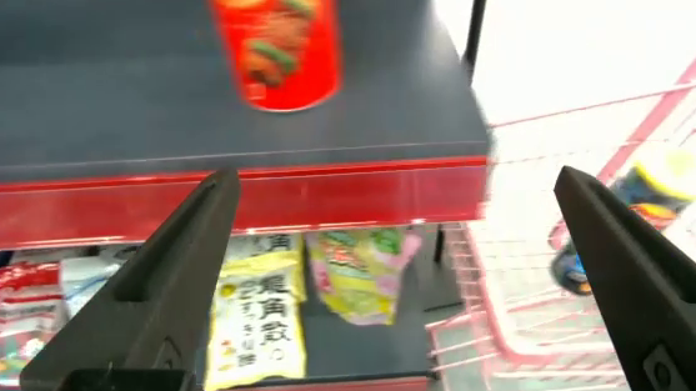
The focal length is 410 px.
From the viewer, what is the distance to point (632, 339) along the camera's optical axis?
3.28 inches

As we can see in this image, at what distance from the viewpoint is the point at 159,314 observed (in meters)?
0.077

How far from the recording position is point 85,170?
0.212 meters

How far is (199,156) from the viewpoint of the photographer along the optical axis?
20.8cm

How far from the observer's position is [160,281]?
83 mm

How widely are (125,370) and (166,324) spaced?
0.59 inches

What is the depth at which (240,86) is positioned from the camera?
0.790 feet

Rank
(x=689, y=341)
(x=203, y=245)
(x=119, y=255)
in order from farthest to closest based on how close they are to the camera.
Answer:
1. (x=119, y=255)
2. (x=203, y=245)
3. (x=689, y=341)

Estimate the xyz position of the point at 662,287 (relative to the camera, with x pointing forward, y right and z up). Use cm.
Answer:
(7.6, 6.1, -1.8)

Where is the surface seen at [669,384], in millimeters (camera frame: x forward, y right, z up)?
(73, 59, -35)

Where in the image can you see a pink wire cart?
[616, 105]

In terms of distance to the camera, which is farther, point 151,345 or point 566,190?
point 566,190

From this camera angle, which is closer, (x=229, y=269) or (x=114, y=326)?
(x=114, y=326)

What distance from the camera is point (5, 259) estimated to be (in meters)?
0.661

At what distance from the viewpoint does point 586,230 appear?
103mm

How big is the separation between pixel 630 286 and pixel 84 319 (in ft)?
0.352

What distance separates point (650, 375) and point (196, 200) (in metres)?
0.107

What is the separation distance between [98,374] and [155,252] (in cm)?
2.9
